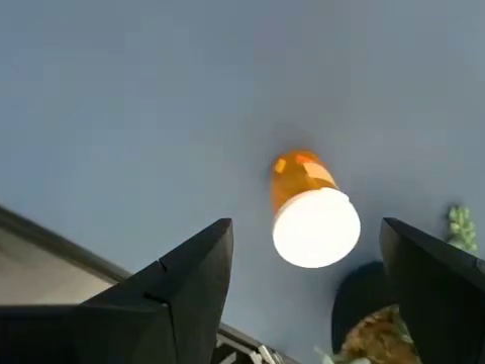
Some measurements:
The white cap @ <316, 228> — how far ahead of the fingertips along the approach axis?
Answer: 5.4cm.
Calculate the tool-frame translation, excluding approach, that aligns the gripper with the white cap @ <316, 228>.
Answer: 0.6cm right, 2.6cm down.
